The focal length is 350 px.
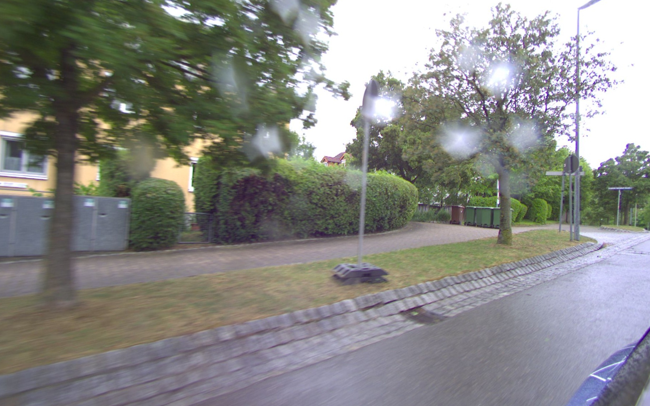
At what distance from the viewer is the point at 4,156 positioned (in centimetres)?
1204

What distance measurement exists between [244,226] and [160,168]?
707 cm

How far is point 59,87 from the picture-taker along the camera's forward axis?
326 centimetres

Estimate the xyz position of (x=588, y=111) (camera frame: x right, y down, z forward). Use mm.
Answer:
(7596, -2542, 10384)

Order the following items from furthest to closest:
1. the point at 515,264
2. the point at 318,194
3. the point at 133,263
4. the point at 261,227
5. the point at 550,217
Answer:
the point at 550,217 > the point at 318,194 > the point at 261,227 > the point at 515,264 > the point at 133,263

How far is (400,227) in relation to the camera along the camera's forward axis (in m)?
15.1

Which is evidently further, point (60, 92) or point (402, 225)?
point (402, 225)

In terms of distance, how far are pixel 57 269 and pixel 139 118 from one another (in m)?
4.18

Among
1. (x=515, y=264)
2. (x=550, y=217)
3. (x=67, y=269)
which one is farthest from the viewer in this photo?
(x=550, y=217)

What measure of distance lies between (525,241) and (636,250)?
367 cm

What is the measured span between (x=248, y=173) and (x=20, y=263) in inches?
198

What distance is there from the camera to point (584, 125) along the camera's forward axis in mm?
10753

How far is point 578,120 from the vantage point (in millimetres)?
10562

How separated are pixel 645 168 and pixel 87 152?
129 ft

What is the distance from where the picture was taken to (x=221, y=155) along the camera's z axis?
555 cm

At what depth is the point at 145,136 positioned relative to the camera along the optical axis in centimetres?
549

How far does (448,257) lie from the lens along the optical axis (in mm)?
7345

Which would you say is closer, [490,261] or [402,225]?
[490,261]

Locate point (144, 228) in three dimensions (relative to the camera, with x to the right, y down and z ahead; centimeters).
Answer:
(-422, 57, 820)

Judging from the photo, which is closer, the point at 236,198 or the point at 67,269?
the point at 67,269

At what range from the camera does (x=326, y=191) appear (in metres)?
11.5

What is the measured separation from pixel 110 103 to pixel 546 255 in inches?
371

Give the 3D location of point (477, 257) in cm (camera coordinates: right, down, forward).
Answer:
(317, 109, 749)
